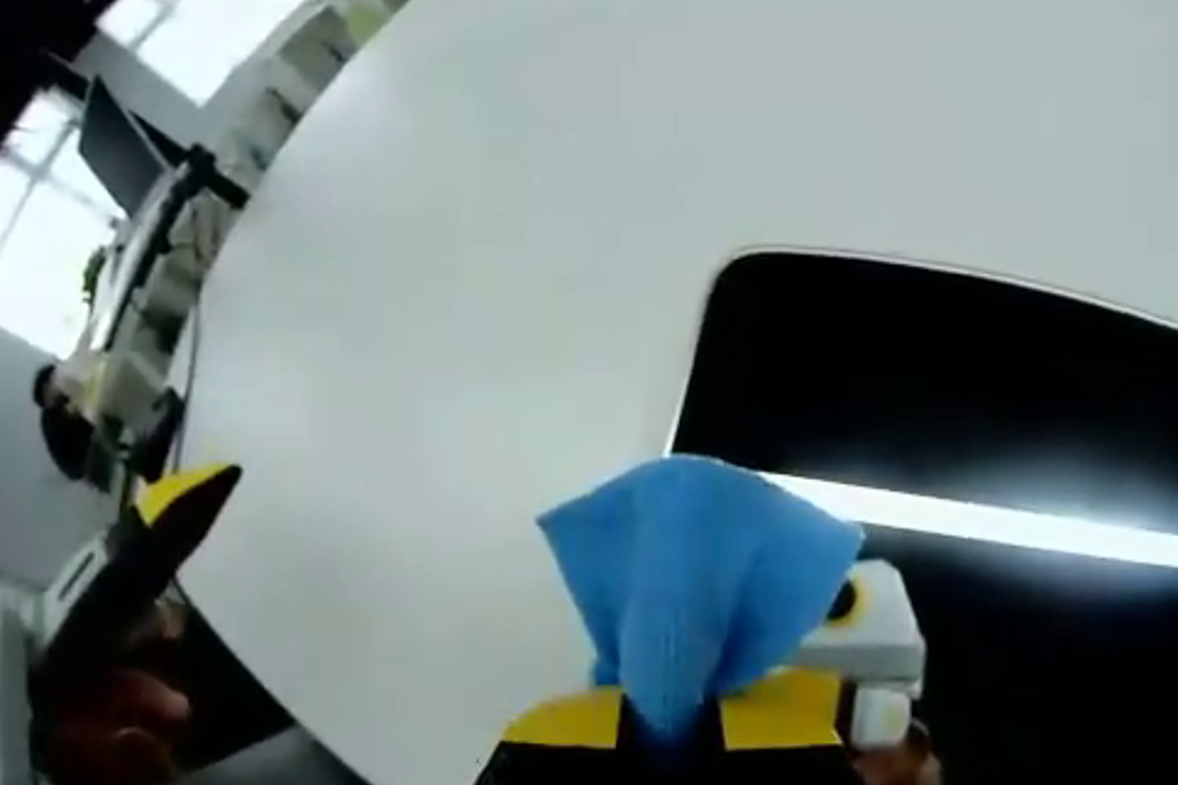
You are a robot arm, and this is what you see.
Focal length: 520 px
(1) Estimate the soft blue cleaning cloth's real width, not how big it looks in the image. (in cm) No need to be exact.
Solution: 5 cm
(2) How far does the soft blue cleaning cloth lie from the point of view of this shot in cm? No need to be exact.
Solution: 10 cm
